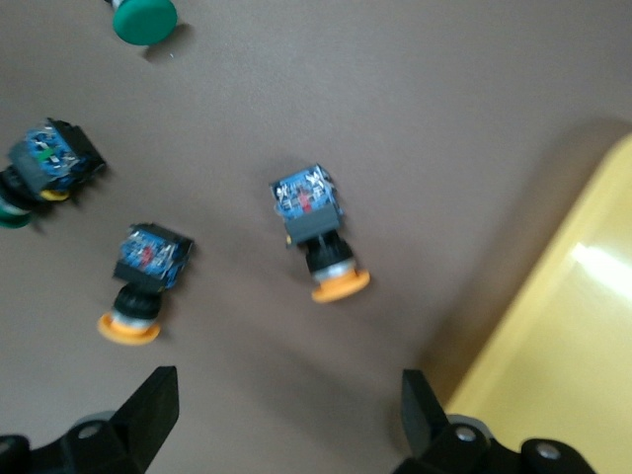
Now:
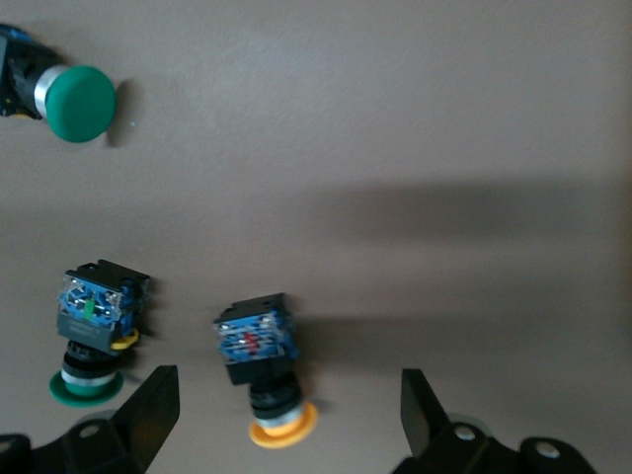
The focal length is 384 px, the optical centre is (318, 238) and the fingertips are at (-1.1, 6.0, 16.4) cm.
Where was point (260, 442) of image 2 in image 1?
[103, 330]
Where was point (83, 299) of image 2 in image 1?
[46, 145]
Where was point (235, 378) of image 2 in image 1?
[117, 273]
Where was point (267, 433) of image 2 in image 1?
[113, 325]
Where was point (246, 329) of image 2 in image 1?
[149, 244]
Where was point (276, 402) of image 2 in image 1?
[134, 306]
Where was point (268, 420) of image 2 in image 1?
[121, 315]
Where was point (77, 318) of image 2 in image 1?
[31, 154]
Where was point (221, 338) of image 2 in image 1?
[126, 241]
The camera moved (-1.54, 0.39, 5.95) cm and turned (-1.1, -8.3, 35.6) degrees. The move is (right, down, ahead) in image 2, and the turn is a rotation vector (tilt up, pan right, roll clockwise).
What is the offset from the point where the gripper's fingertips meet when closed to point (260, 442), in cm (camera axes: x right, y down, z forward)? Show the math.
Same point in image 1: (103, 330)
Lens distortion: small
Corrected for the turn = (103, 330) rotated by (1.1, 8.3, -35.6) degrees = (253, 403)
Disparity in y = 403 - 442 = -39 px
Pixels from centre = 403 - 238 = 165 px
Depth = (focal length * move down - pixels from centre * move ahead) / disparity = (384 * 0.39 - 165 * 5.95) / (-39) = (149.76 - 981.75) / (-39) = -831.99 / (-39) = 21.3 cm
Right of the camera: about -3.3 cm
Down from the camera: about 11.5 cm
From the fingertips = (right, down, depth) - fingertips = (-3.3, 11.5, 21.3) - (-1.1, 6.0, 16.4) = (-2.2, 5.5, 4.9) cm
If I closed now, would that point be between the fingertips? no
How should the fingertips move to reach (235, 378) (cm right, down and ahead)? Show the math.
Same point in image 1: (117, 273)
Lens distortion: small
Corrected for the turn = (117, 273) rotated by (1.1, 8.3, -35.6) degrees = (232, 352)
Disparity in y = 352 - 378 = -26 px
Pixels from centre = 352 - 238 = 114 px
Depth = (focal length * move down - pixels from centre * move ahead) / disparity = (384 * 0.39 - 114 * 5.95) / (-26) = (149.76 - 678.3) / (-26) = -528.54 / (-26) = 20.3 cm
Right of the camera = (x - centre x) * depth / focal length = (235 - 318) * 20.3 / 384 = -4.4 cm
Down from the camera = (y - centre y) * depth / focal length = (378 - 238) * 20.3 / 384 = 7.4 cm
From the fingertips = (right, down, depth) - fingertips = (-4.4, 7.4, 20.3) - (-1.1, 6.0, 16.4) = (-3.3, 1.4, 3.9) cm
If I closed now, would that point be between the fingertips? no
